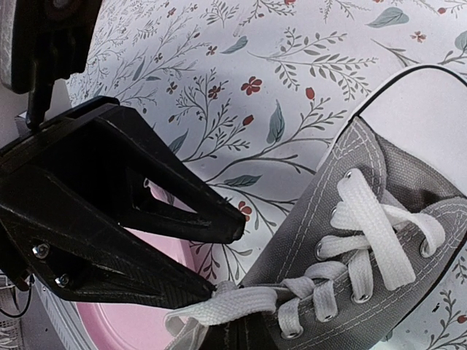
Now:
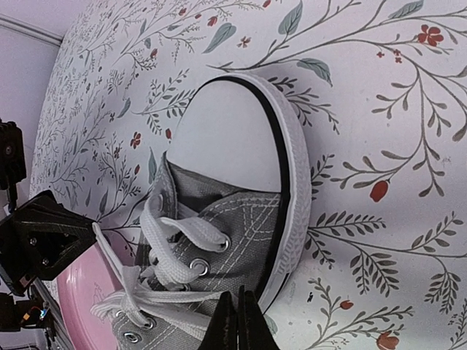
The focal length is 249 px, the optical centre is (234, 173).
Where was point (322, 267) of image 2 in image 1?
[456, 281]
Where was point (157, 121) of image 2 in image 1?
[294, 74]
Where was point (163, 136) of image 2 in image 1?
[300, 93]
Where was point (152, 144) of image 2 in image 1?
[281, 97]
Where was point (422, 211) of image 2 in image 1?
out of view
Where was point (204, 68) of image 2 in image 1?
[369, 41]
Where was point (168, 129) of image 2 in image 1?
[310, 88]
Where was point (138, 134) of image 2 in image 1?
[257, 80]
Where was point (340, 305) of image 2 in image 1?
[457, 319]
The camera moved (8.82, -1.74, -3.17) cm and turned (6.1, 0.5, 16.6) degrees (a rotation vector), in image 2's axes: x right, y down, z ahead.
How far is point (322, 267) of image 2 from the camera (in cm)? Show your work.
Same point in image 1: (456, 281)
Lens distortion: too large to triangulate
Depth ≈ 11.7 cm
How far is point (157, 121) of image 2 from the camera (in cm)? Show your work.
Same point in image 1: (294, 74)
Lens distortion: too large to triangulate
Depth ≈ 20.5 cm
